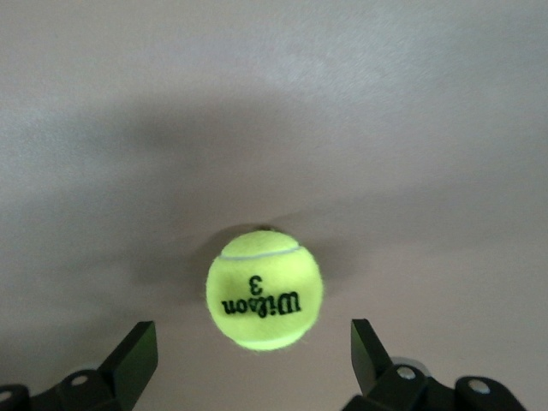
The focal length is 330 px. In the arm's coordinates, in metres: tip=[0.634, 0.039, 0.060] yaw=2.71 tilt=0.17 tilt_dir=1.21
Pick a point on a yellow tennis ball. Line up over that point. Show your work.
Yellow tennis ball: pixel (265, 287)
Spot straight below the gripper: (254, 318)
Gap right in the image ≈ 0.006 m
Gap up in the image ≈ 0.015 m
Image right, in the arm's axes = (cos(yaw), sin(yaw)) = (cos(2.71), sin(2.71)) = (-0.908, 0.418)
Image up, in the arm's axes = (-sin(yaw), cos(yaw)) = (-0.418, -0.908)
Move = gap right · image right + gap up · image up = 0.006 · (-0.908, 0.418) + 0.015 · (-0.418, -0.908) = (-0.012, -0.011) m
Target = tip + move = (0.634, 0.039) + (-0.012, -0.011) = (0.622, 0.028) m
Length of the move = √((-0.012)² + (-0.011)²) = 0.016 m
Already lined up (within 0.02 m)? 0.016 < 0.02, so yes
